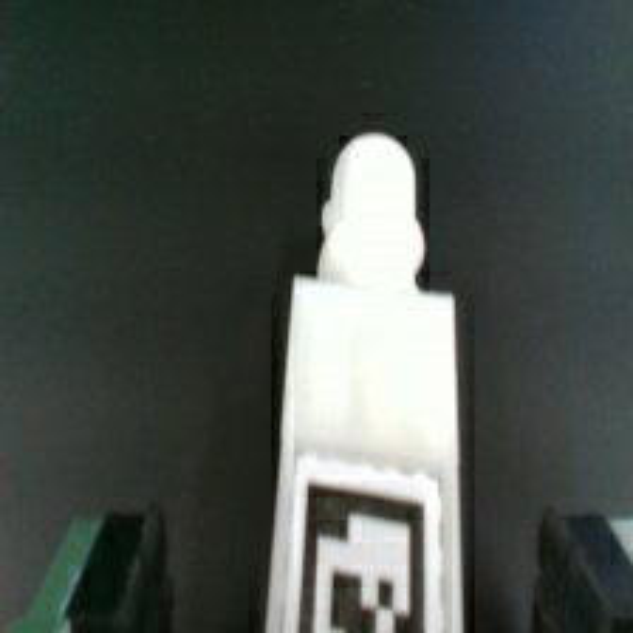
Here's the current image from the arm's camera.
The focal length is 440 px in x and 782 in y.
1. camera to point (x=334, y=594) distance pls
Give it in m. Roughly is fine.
around 0.07 metres
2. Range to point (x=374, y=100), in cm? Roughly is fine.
around 14 centimetres
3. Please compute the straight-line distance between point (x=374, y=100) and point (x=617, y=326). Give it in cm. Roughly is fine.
around 7 centimetres
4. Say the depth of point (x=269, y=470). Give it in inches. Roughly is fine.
around 4 inches
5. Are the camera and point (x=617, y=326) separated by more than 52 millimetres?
yes
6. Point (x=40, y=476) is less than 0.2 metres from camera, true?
yes
